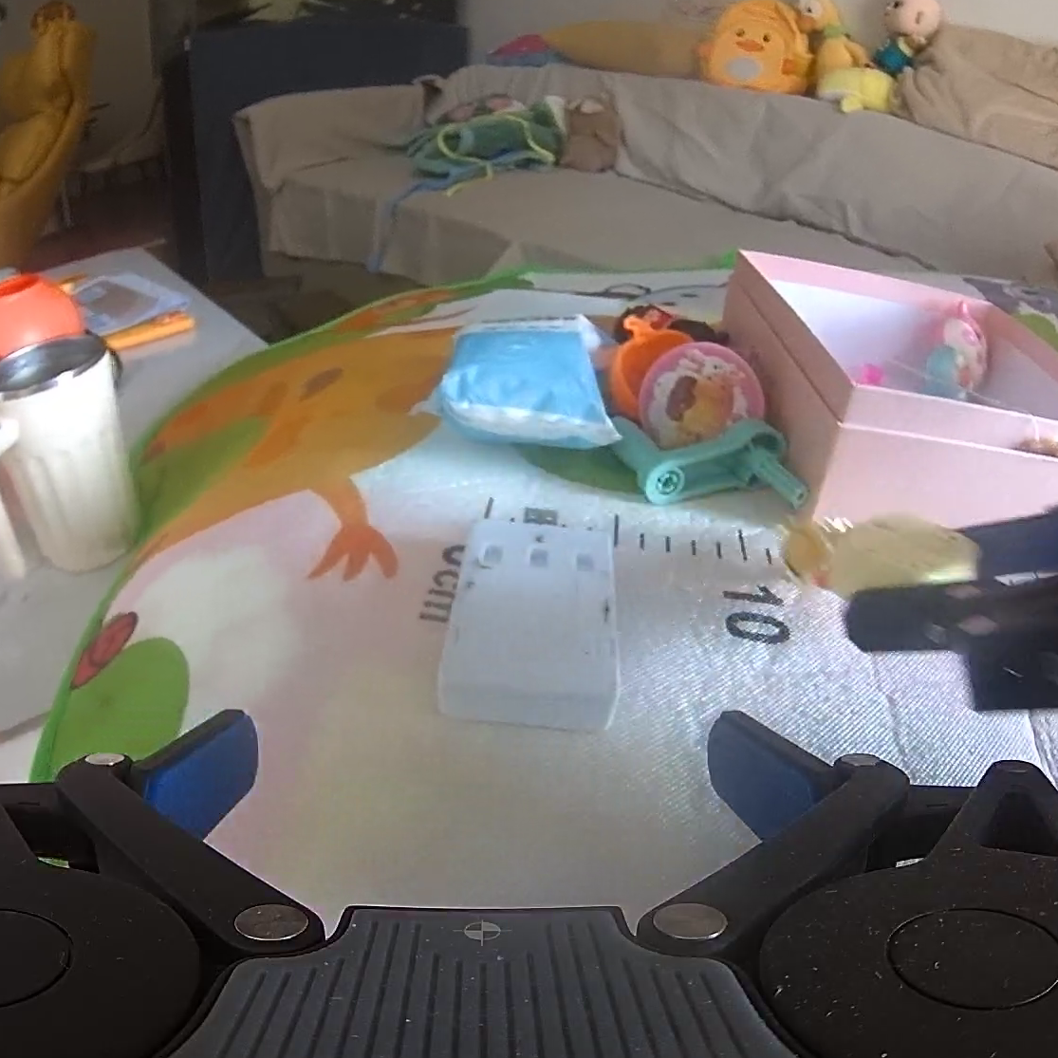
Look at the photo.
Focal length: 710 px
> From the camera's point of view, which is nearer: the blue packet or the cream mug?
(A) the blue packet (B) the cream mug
(A) the blue packet
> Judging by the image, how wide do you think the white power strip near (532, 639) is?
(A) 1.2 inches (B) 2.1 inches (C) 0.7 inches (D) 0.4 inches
(B) 2.1 inches
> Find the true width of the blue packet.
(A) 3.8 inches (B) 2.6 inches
(B) 2.6 inches
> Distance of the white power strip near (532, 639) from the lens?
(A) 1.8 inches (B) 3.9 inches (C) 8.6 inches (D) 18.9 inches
(C) 8.6 inches
